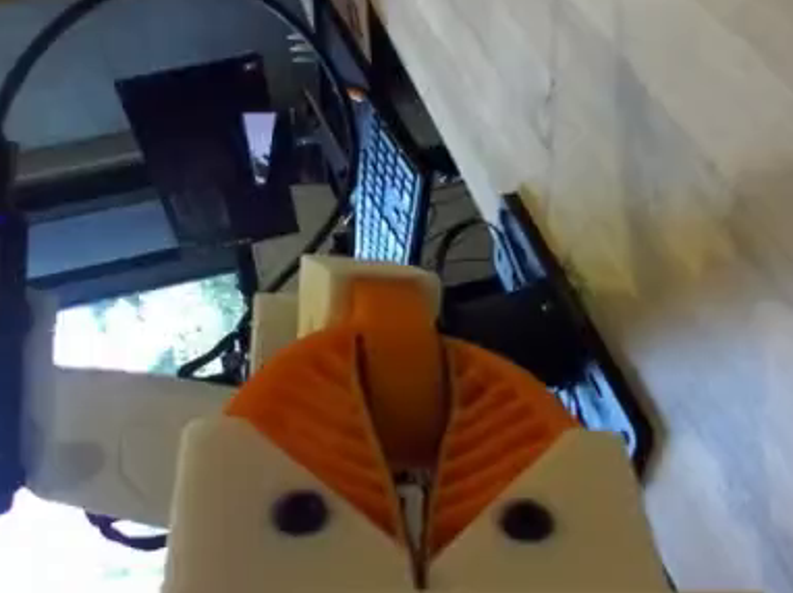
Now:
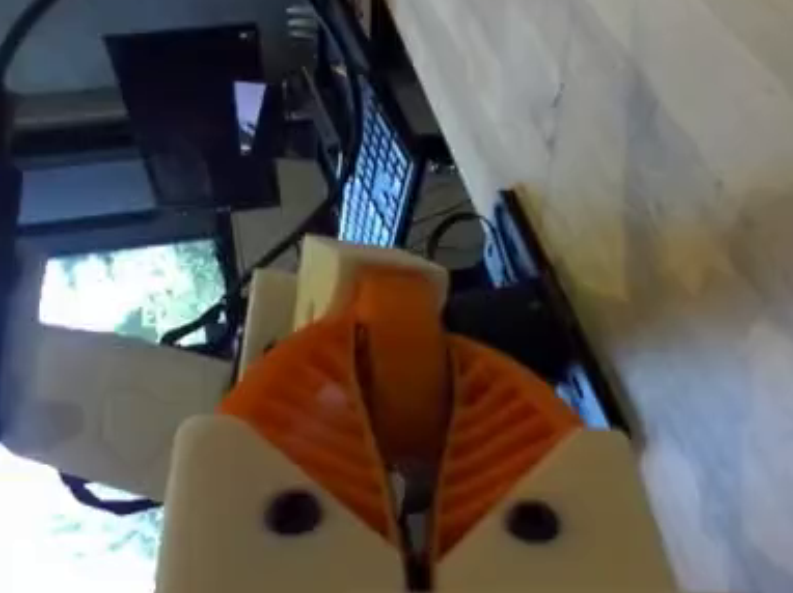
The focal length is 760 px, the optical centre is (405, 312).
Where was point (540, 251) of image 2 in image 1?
[547, 252]
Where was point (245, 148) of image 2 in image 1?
[261, 178]
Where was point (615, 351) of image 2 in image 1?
[629, 346]
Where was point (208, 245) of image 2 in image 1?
[232, 279]
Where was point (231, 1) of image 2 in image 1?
[235, 36]
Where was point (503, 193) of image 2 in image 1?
[506, 197]
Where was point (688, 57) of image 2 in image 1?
[667, 42]
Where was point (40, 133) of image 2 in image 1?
[60, 183]
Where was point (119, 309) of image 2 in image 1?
[152, 351]
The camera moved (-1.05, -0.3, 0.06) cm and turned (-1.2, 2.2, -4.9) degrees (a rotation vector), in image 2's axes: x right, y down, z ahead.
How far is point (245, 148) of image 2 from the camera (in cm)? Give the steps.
Match in image 1: (261, 178)
Lens distortion: small
Without the rotation = (261, 178) rotated by (1.2, -2.2, 4.9) degrees = (243, 147)
Shift in x = 243 − 245 = -2 px, too small to triangulate
Depth by eye ≈ 183.3 cm
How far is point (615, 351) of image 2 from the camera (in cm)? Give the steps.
Match in image 1: (629, 346)
Lens distortion: small
Without the rotation = (629, 346) rotated by (1.2, -2.2, 4.9) degrees = (594, 347)
Shift in x = 594 − 615 = -21 px
Pixels from centre = 594 − 405 = 189 px
Depth = (focal length × move right − pixels from centre × move ahead) / shift = (760 × (-1.05) − 189 × 0.06) / (-21) = (-798 − 11.34) / (-21) = -809.34 / (-21) = 38.5 cm
